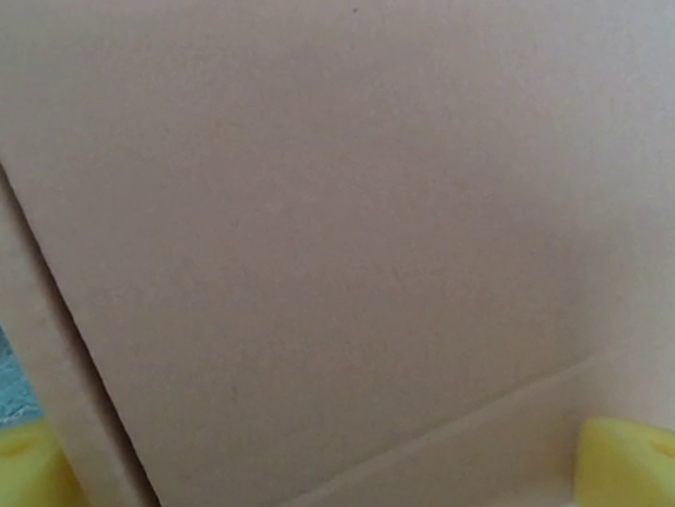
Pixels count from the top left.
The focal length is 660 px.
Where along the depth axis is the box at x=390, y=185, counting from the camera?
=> Somewhere near 7.9 cm.
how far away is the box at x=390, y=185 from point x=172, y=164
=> I'd say 2.6 cm.
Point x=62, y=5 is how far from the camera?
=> 6.7 cm.
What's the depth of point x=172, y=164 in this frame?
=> 7.3 cm.
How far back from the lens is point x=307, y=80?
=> It's 7.4 cm away.
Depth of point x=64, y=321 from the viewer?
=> I'd say 7.4 cm.
